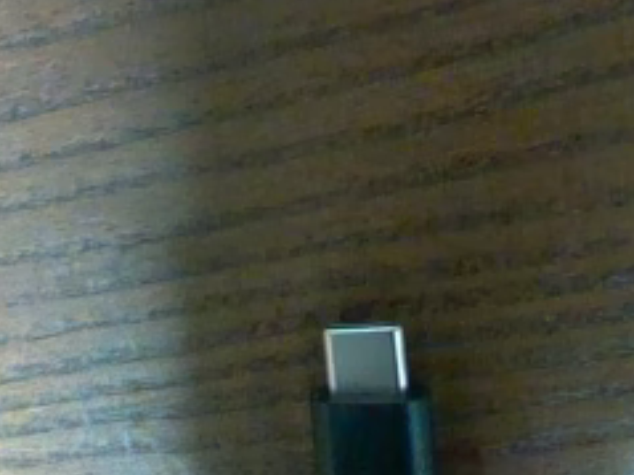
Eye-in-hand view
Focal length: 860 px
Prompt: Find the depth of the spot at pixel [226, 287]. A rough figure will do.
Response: 9 centimetres

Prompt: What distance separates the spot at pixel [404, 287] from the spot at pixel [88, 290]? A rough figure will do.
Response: 3 centimetres

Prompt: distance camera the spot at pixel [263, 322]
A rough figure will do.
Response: 9 centimetres

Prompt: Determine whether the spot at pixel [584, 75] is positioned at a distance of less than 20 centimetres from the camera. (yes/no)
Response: Yes

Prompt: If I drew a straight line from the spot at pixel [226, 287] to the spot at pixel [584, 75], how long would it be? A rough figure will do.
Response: 4 centimetres

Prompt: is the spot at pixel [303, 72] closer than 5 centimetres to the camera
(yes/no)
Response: No

